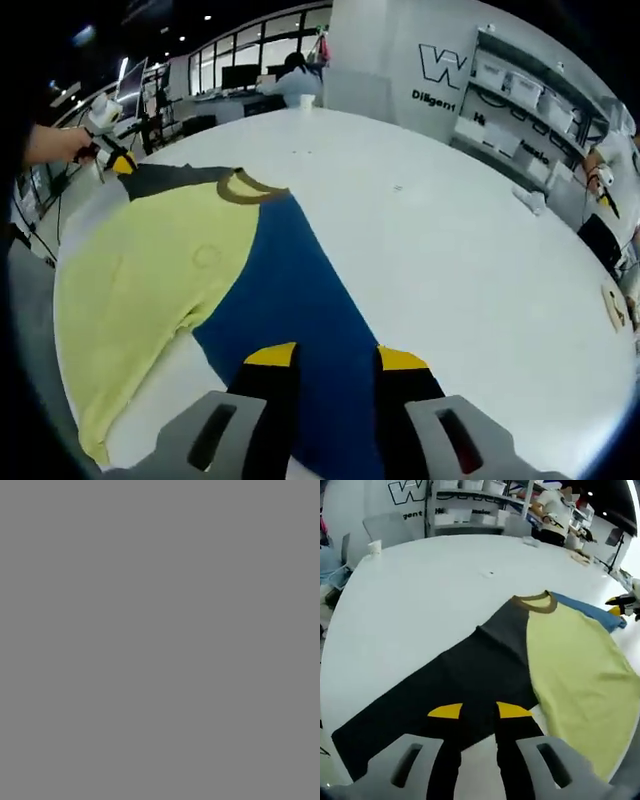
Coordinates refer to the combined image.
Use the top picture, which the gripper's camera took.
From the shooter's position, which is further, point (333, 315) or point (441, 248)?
point (441, 248)

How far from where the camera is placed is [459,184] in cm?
40.4

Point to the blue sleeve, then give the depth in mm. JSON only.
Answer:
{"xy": [300, 301], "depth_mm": 175}

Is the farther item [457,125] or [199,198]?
[457,125]

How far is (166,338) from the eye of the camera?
0.13 meters

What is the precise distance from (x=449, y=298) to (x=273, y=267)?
18.1 cm

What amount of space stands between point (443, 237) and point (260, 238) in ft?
0.76

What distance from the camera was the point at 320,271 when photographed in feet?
0.66

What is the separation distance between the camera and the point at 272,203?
0.27 metres

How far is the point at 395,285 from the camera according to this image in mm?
199

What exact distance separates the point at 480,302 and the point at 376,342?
13.5 cm

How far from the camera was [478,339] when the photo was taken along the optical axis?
0.16m

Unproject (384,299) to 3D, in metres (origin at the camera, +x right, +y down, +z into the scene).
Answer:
(0.048, 0.045, 0.187)

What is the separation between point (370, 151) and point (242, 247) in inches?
15.18

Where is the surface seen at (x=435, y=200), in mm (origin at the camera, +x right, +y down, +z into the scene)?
(178, -86, 328)

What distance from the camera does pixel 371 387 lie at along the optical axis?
131 mm

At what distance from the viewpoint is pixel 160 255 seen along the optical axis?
0.19 metres

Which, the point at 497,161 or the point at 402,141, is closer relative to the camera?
the point at 402,141
